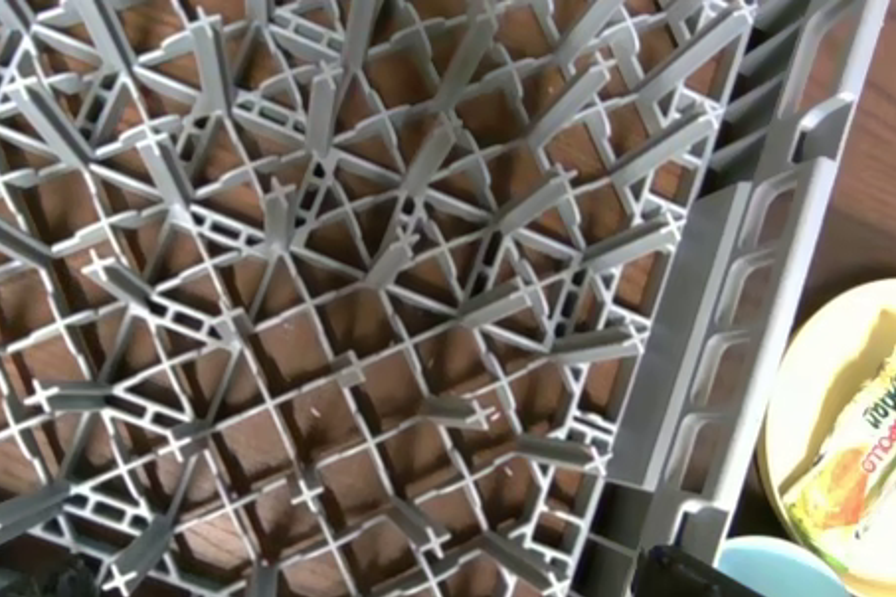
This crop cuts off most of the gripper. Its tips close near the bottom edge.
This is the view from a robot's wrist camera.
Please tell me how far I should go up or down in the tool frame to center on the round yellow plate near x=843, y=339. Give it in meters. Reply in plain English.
The gripper's vertical error to the round yellow plate near x=843, y=339, expressed in its own frame, is 0.084 metres down.

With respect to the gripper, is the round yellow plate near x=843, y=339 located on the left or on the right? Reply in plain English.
Relative to the end effector, the round yellow plate falls on the right.

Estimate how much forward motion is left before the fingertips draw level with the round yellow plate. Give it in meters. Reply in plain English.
The axial distance from the jaws to the round yellow plate is 0.272 metres.

